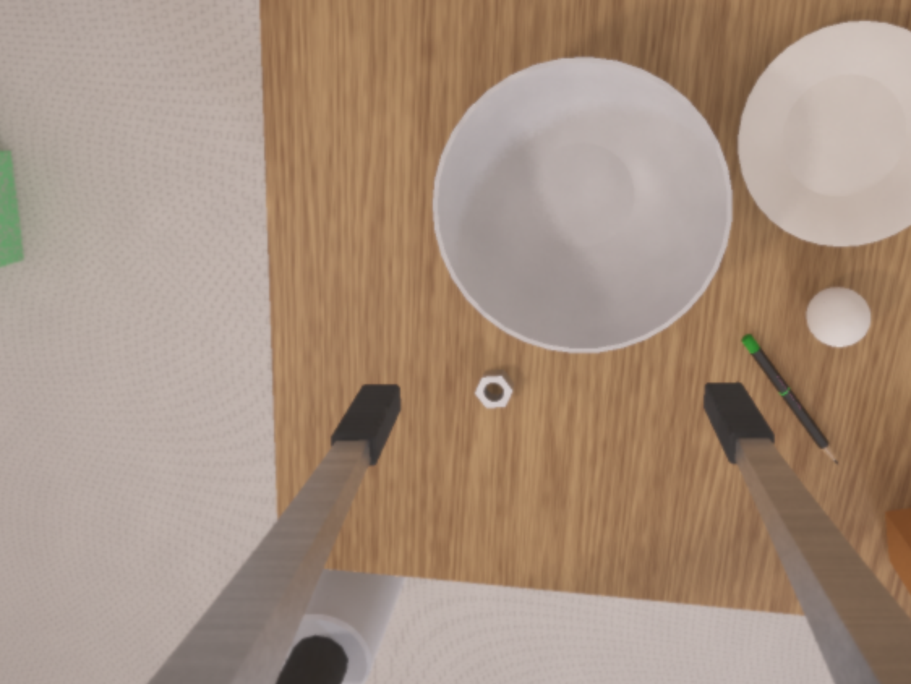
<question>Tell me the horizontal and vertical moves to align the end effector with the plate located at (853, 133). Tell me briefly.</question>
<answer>0.213m to the right and 0.037m up in the gripper's frame.</answer>
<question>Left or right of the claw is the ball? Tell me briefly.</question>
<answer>Right!</answer>
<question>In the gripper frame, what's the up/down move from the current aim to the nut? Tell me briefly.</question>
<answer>0.171m down in the wrist view.</answer>
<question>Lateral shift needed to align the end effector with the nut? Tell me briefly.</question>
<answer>Approximately 0.044m to the left.</answer>
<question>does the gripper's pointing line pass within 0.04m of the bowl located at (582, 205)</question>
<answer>Yes</answer>
